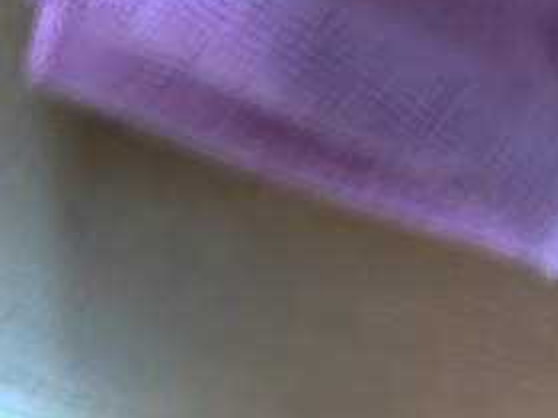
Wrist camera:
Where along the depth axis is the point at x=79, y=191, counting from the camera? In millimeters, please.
153 millimeters
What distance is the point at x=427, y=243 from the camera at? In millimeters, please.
178 millimeters
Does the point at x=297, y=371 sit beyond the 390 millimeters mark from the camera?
no
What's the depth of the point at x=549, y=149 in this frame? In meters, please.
0.151 meters
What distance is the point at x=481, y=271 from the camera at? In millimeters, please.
183 millimeters
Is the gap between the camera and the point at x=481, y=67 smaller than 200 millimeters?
yes
